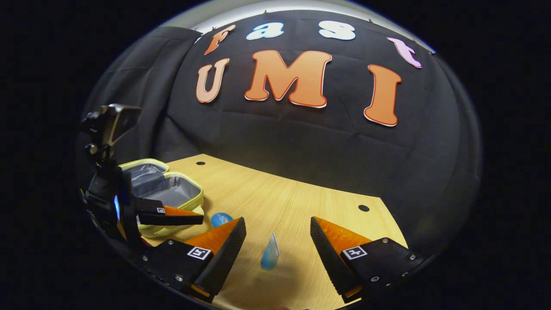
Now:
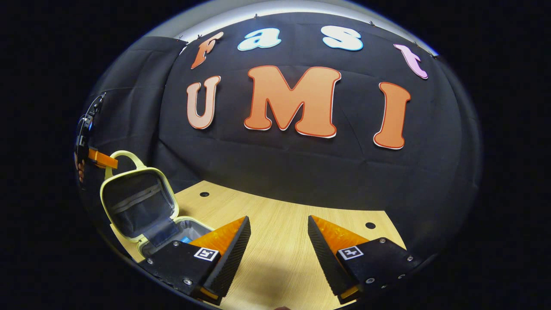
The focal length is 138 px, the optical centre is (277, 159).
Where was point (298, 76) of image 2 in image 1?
[294, 58]
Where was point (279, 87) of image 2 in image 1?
[277, 65]
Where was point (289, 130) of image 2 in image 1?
[283, 100]
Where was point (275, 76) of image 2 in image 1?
[275, 58]
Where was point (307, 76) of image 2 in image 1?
[302, 58]
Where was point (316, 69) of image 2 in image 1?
[310, 52]
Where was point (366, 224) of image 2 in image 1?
[360, 207]
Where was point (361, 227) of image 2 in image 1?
[354, 209]
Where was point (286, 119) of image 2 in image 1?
[281, 90]
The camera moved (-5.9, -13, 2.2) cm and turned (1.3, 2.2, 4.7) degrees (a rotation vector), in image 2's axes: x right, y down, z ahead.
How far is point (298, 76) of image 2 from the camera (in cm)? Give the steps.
In image 1: (294, 58)
Lens distortion: too large to triangulate
Estimated depth ≈ 41.8 cm
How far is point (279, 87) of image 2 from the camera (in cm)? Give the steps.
In image 1: (277, 65)
Lens distortion: too large to triangulate
Estimated depth ≈ 44.7 cm
